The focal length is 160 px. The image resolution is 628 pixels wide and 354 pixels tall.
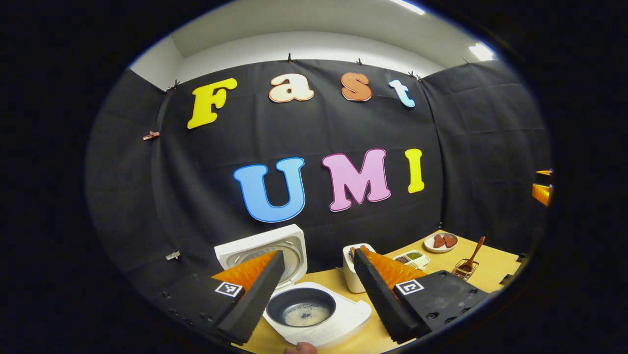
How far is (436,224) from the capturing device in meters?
0.894

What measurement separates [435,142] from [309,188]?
40.86 inches

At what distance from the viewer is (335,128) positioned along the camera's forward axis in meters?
0.746

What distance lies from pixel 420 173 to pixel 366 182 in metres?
0.440

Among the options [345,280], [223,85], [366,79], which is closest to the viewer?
[345,280]

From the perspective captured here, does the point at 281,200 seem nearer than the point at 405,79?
Yes

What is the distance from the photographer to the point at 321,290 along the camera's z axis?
1.171 feet

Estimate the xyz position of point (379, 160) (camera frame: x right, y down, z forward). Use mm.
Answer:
(346, -123, 767)

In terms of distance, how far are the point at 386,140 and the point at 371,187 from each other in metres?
0.316

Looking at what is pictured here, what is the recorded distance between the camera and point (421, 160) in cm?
85.3

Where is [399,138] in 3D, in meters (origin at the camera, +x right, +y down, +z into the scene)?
(0.512, -0.288, 0.815)

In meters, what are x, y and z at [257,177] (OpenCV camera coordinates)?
(-0.257, -0.015, 0.680)

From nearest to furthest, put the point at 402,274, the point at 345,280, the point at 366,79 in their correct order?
the point at 402,274
the point at 345,280
the point at 366,79

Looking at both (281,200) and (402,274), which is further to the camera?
(281,200)

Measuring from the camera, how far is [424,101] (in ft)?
2.948

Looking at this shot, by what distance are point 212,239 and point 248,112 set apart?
2.436 feet

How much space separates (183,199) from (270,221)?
1.584ft

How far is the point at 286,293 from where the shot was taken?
1.188 feet

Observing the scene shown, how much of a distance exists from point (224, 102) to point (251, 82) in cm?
20.2

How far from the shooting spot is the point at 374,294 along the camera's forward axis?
76 millimetres

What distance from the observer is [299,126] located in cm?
72.2

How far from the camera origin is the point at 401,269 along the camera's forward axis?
3.42 inches

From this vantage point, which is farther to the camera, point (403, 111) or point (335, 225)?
point (403, 111)
